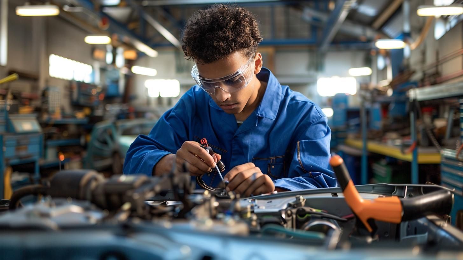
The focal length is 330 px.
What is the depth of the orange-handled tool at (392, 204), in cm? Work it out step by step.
Edges: (329, 163), (453, 202)
Physical size parallel to the image plane ~ 28.7 cm
Size in pixels = sqrt((453 - 329)**2 + (202 - 163)**2) = 130 px
Distance = focal length * physical size / size in pixels = 330 * 28.7 / 130 = 72.9 cm
